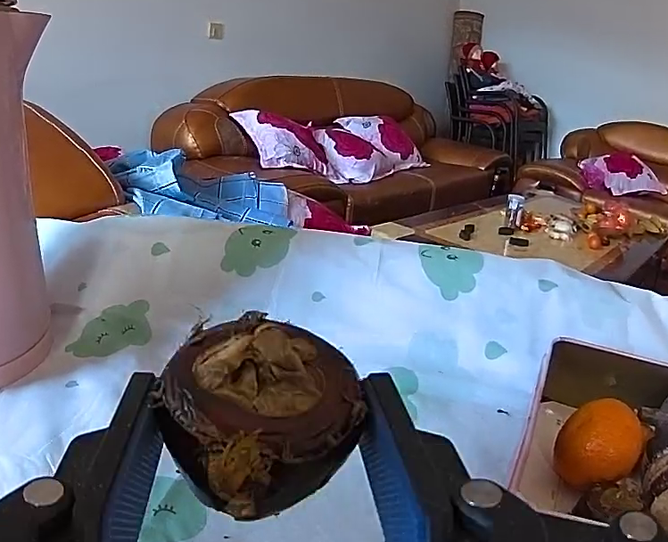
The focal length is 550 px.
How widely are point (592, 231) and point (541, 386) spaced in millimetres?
1843

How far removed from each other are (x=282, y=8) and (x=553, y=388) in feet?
10.348

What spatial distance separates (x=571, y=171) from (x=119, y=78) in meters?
2.709

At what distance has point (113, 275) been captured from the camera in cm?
36.7

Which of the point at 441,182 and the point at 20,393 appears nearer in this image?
the point at 20,393

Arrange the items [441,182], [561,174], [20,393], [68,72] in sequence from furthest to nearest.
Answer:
[561,174] > [441,182] > [68,72] > [20,393]

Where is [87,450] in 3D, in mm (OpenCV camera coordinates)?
(-41, 31, 83)

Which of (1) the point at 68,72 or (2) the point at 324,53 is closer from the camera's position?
(1) the point at 68,72

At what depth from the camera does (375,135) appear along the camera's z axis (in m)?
2.974

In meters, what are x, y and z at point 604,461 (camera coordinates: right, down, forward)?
(0.130, 0.089, 0.226)

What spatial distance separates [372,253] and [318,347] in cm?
26.0

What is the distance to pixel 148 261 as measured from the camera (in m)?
0.371

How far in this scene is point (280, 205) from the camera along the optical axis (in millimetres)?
1553

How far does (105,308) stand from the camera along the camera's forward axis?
13.95 inches

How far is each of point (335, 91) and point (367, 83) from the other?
0.337 meters

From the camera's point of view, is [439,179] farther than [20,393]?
Yes

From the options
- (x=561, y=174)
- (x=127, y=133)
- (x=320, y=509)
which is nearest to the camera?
(x=320, y=509)

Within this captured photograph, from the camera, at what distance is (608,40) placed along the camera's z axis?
360.6cm

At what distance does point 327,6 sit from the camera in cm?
323.4

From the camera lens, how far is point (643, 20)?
3385mm

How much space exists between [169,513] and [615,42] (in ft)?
14.635

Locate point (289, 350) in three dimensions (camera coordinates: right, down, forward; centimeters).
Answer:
(-0.9, 1.6, 11.1)

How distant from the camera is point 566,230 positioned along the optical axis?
1.875 m
